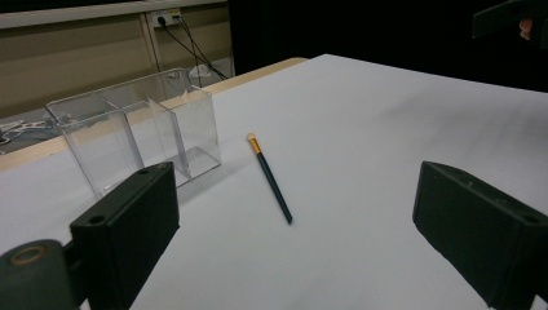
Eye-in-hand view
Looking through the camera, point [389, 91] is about 0.492 m away.
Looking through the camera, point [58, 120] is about 0.198 m away.
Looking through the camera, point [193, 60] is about 1.787 m away.
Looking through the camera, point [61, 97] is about 1.423 m away.
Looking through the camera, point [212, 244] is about 0.225 m away.
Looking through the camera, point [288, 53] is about 1.558 m away.
